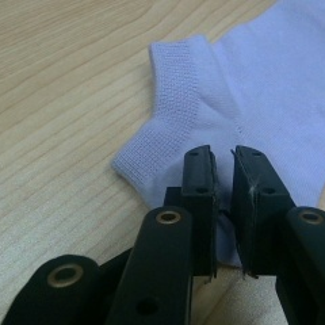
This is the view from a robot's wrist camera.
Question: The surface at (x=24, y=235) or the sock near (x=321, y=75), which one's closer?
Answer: surface at (x=24, y=235)

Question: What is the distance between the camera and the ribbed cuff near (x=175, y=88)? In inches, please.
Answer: 4.7

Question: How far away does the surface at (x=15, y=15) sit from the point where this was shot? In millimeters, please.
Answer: 156

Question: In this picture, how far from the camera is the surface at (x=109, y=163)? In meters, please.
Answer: 0.120

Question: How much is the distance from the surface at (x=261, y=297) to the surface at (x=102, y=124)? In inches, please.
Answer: 3.6

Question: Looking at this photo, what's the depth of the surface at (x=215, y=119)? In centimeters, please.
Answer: 12.0

